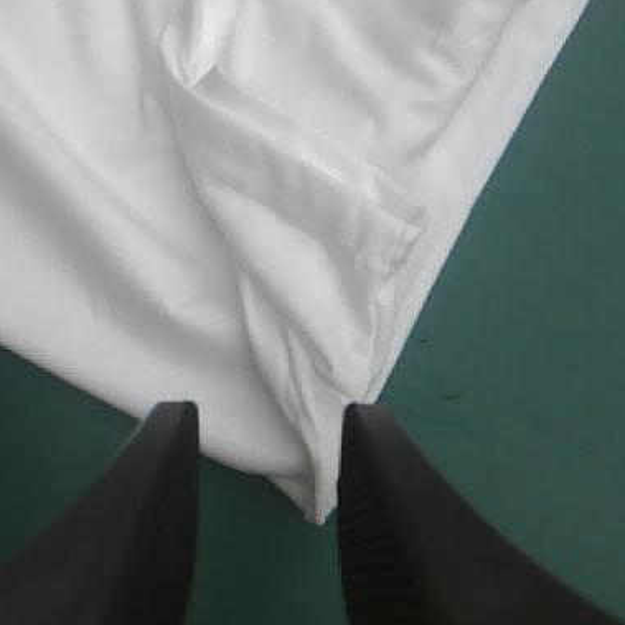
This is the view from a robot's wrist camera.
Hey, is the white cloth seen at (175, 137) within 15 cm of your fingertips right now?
No.
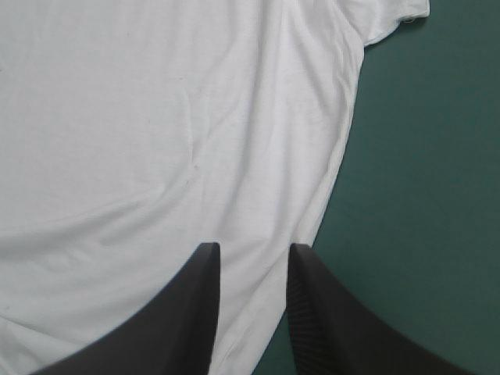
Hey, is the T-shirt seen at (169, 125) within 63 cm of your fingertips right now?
Yes.
